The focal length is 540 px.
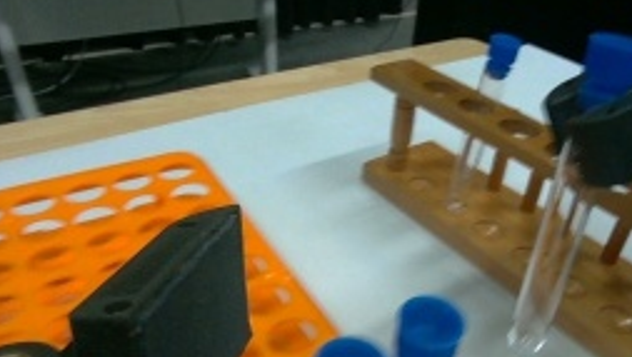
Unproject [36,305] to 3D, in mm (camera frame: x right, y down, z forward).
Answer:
(-106, 50, 223)

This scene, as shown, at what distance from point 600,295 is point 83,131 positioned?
414 mm

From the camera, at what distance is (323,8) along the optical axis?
2.613 metres

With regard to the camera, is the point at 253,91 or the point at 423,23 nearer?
the point at 253,91

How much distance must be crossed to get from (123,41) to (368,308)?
7.045 ft

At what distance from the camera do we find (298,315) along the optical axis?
217 millimetres

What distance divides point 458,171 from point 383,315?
4.43 inches

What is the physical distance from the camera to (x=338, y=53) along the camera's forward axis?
7.891ft

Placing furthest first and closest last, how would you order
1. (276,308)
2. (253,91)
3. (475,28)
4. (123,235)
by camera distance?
(475,28), (253,91), (123,235), (276,308)

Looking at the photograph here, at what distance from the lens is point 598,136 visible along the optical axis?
5.42 inches

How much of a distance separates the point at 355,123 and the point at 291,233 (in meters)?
0.159

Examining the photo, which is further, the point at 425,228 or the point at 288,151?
the point at 288,151

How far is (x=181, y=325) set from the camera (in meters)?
0.074

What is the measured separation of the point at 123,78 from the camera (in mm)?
2077

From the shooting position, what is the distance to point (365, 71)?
2.009 feet

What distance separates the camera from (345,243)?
0.332 meters

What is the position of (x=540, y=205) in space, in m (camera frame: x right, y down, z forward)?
(0.148, 0.018, 0.340)

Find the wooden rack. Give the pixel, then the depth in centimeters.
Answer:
(615, 288), 27.6 centimeters
